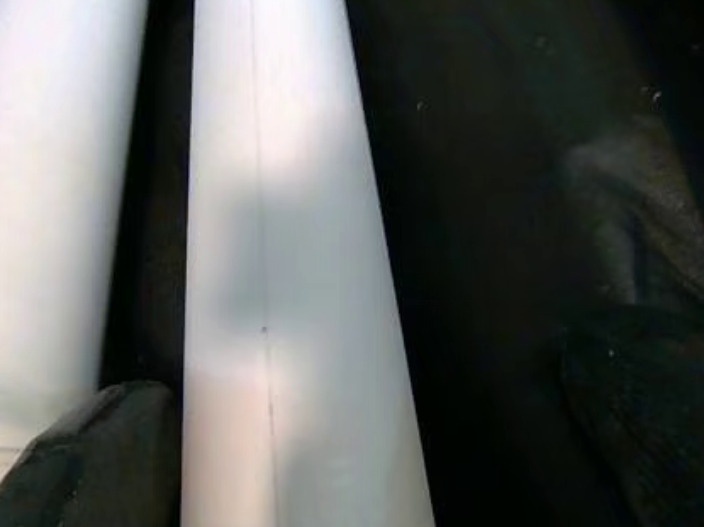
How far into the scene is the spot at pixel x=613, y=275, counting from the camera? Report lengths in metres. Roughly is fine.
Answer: 0.12 metres
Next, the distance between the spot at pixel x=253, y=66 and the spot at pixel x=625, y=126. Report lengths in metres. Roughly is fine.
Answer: 0.07 metres
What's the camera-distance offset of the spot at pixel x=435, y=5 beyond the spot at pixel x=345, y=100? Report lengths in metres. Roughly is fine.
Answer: 0.04 metres
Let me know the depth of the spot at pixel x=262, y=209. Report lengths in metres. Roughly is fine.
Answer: 0.11 metres
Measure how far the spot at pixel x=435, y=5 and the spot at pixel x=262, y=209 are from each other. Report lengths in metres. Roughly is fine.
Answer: 0.08 metres
